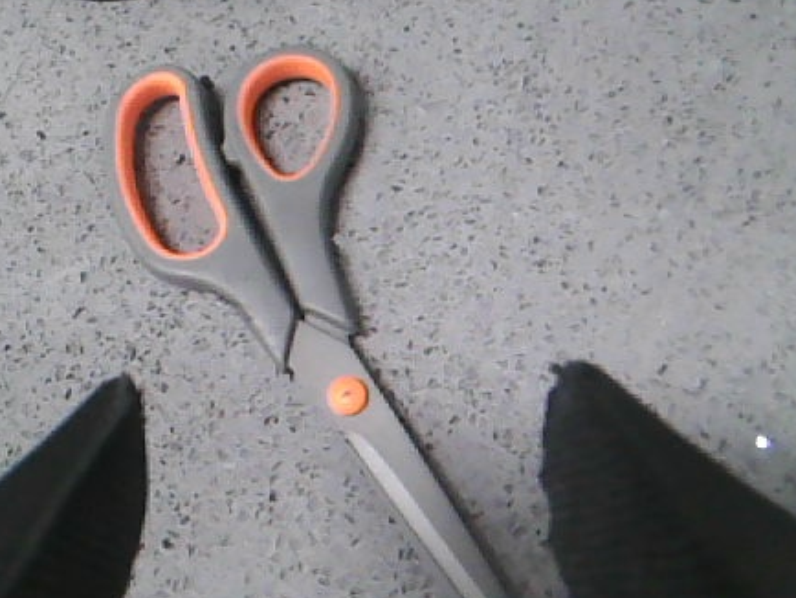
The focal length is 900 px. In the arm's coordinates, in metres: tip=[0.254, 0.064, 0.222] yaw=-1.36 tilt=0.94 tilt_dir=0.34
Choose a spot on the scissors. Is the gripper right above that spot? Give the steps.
Scissors: at (268, 257)
Going straight down, the gripper lands at: (441, 574)
Gap right in the picture ≈ -0.039 m
Gap up in the picture ≈ 0.080 m
Picture right, in the arm's axes = (cos(yaw), sin(yaw)) = (cos(-1.36), sin(-1.36)) = (0.209, -0.978)
Picture up, in the arm's axes = (-sin(yaw), cos(yaw)) = (0.978, 0.209)
Move = gap right × picture right + gap up × picture up = -0.039 × (0.209, -0.978) + 0.080 × (0.978, 0.209) = (0.070, 0.055) m
Target = tip + move = (0.254, 0.064) + (0.070, 0.055) = (0.324, 0.119) m
Distance to move = √(0.070² + 0.055²) = 0.089 m
Lined up (within 0.02 m)? 0.089 ≥ 0.02, so no
